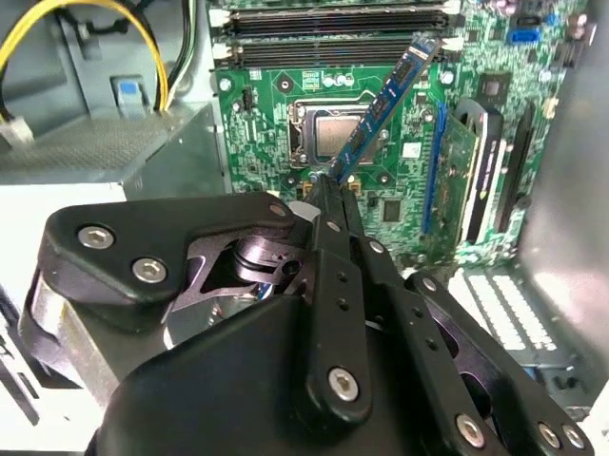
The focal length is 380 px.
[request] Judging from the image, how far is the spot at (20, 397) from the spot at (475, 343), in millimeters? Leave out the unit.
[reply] 252
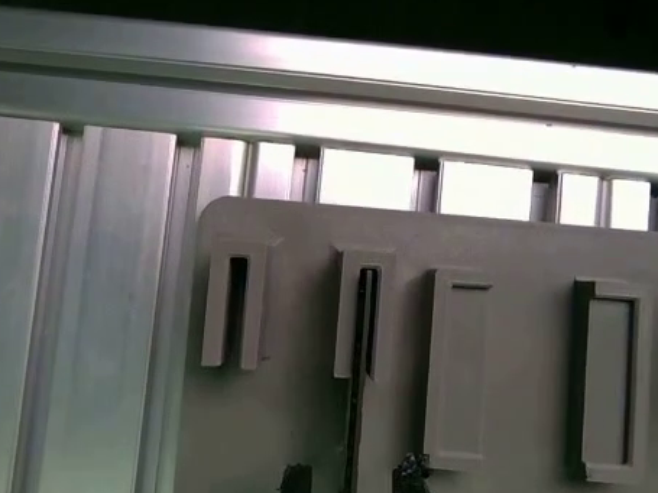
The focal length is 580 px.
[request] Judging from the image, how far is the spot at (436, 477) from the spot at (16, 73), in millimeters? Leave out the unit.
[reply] 186
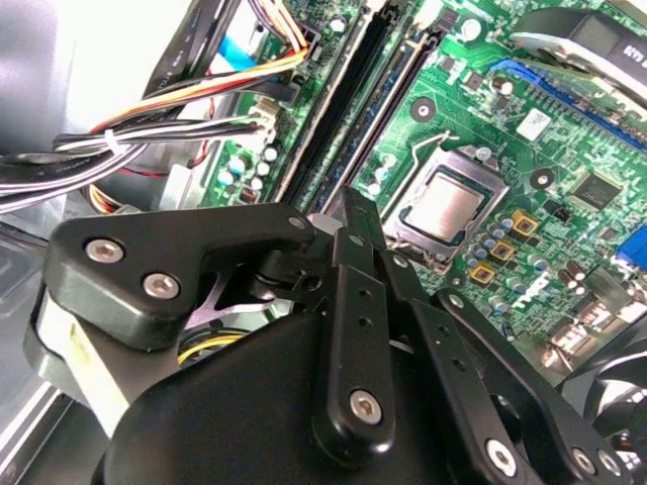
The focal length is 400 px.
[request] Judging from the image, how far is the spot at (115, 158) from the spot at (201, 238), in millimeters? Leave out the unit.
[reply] 93
